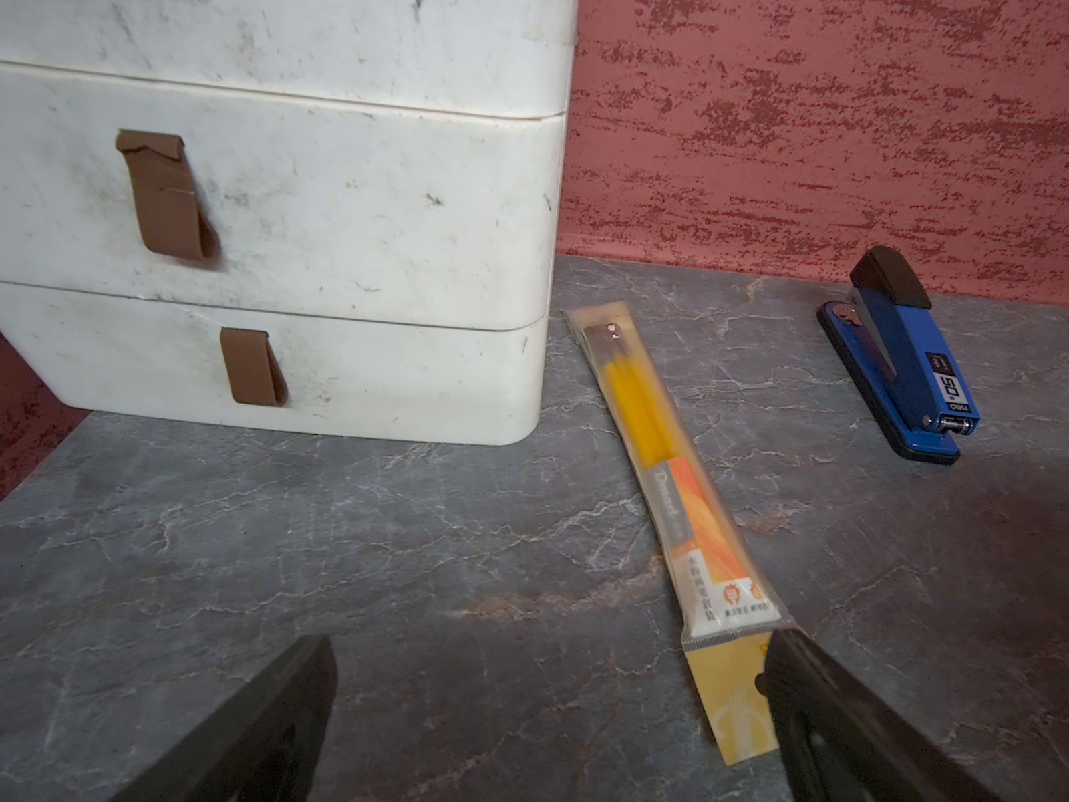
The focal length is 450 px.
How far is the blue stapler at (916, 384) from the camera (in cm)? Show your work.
True size ≈ 14.3 cm
Edges: (852, 270), (958, 457)
Size in the image = √((958 − 852)² + (457 − 270)²) = 215 px
Distance = focal length × true size / size in the image = 450 × 14.3 / 215 = 29.9 cm
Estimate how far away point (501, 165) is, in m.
0.154
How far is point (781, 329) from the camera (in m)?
0.357
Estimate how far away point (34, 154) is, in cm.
15.3
